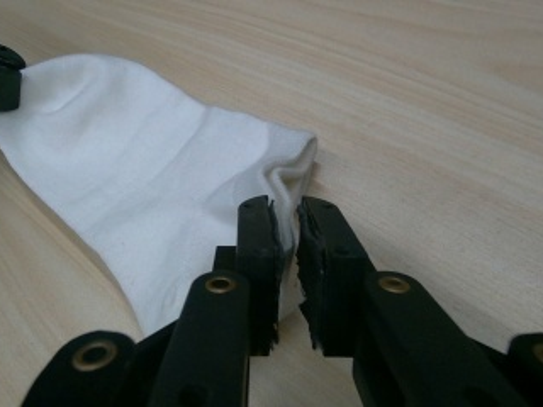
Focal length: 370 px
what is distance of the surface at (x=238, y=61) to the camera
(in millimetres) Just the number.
187
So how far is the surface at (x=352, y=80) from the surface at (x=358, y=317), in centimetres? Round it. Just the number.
12
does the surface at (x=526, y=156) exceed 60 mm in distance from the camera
Yes.
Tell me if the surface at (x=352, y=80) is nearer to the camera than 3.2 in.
No.
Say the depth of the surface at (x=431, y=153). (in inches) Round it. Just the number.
6
